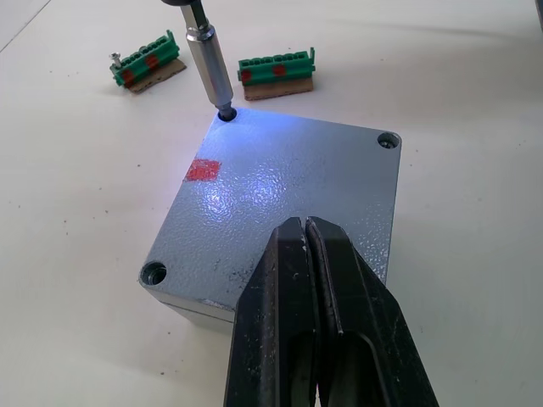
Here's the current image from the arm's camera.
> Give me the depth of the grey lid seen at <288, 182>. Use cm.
The camera is 12 cm from the grey lid seen at <288, 182>.
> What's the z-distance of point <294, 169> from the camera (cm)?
Around 12 cm.
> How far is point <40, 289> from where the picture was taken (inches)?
About 6 in.
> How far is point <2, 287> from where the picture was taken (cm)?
Maybe 16 cm.
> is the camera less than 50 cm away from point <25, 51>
Yep.
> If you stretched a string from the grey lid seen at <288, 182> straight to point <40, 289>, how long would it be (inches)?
approx 5 in
